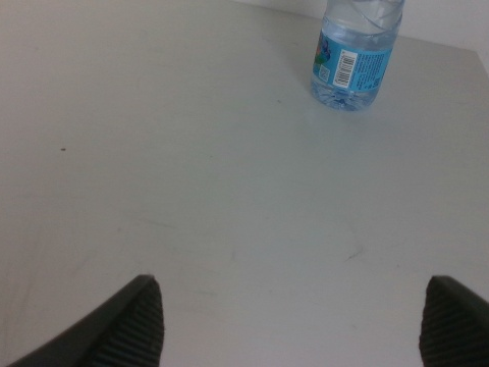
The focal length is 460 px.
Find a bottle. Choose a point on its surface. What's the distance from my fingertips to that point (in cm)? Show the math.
Where the fingertips would meet: pixel (296, 305), depth ≈ 11.9 cm
Bottle: pixel (360, 20), depth ≈ 37.6 cm
Forward = object depth − fingertip depth = 37.6 − 11.9 = 25.7 cm
Right of the fingertips ≈ 6.6 cm
Down from the fingertips ≈ -16.3 cm
Distance = √(forward² + right² + down²) = √(25.7² + 6.6² + (-16.3)²) = 31.1 cm
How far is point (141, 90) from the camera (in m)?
0.401
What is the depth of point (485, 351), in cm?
8.8
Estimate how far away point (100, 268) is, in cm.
26.0
